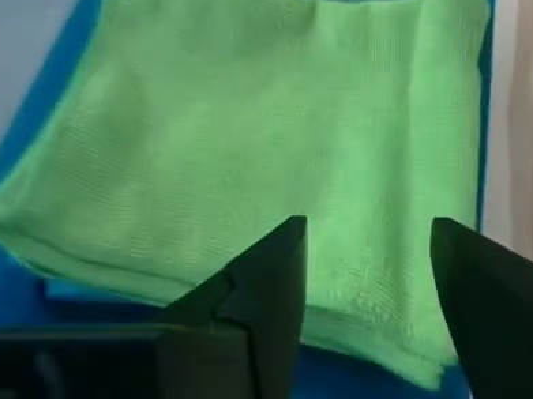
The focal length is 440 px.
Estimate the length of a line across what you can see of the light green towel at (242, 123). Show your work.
True span ~ 16.7 cm
Endpoints: (76, 74), (476, 193)
Span in the image = sqrt((476 - 76)**2 + (193 - 74)**2) = 417 px
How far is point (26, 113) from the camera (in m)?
0.168
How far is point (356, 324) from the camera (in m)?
0.158
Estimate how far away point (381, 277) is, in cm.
16.2
